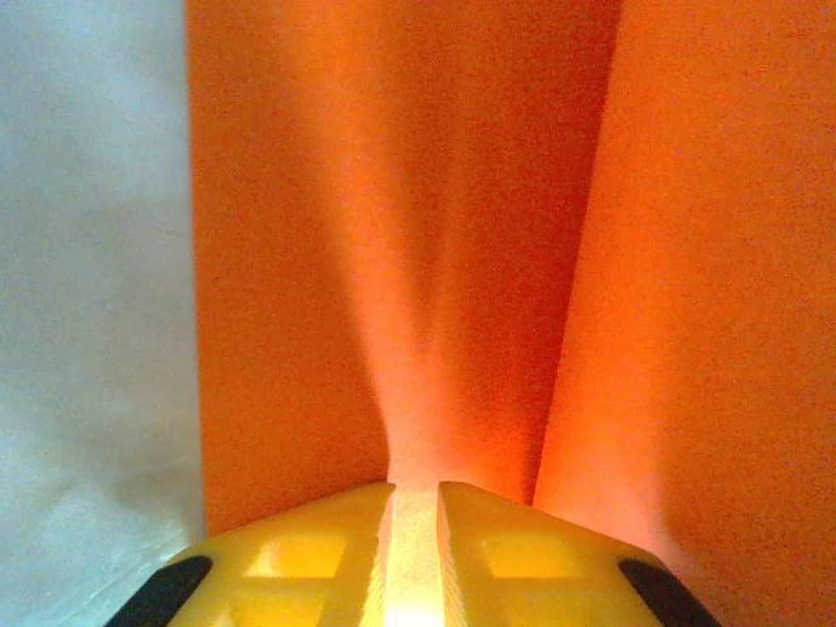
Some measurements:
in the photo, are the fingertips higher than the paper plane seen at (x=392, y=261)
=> No.
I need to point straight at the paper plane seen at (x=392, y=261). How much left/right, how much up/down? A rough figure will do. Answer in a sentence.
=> Translate 0 cm left and 5 cm up.
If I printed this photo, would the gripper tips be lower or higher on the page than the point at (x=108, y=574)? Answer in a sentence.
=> The gripper tips are higher in the photo.
